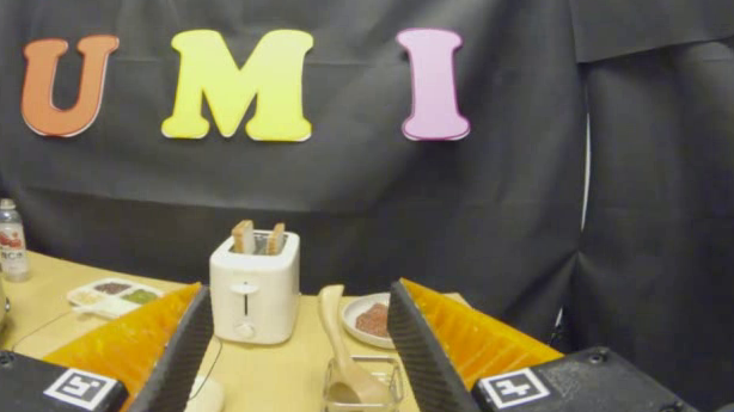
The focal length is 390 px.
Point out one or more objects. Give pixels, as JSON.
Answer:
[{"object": "wooden spoon", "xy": [343, 355]}]

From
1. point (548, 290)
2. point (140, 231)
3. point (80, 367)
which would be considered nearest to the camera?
point (80, 367)

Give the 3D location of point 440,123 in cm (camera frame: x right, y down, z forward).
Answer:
(17.7, -21.2, 87.1)

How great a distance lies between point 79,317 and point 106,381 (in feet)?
2.107

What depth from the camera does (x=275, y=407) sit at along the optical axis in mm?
403

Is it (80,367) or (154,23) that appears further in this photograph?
(154,23)

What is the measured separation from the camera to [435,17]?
0.849 metres

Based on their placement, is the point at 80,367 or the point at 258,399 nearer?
the point at 80,367

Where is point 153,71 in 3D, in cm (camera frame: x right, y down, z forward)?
(-51.5, -36.2, 76.8)

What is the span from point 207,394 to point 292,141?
2.108 ft

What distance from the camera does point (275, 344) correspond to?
562mm

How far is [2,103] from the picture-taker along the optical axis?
2.051ft

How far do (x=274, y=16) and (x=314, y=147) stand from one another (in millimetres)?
394

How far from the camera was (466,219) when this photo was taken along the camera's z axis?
0.916m

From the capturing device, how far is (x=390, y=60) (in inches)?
33.55

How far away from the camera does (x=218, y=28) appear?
0.795 m

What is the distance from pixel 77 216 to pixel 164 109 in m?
0.389

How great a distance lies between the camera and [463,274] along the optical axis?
935 mm
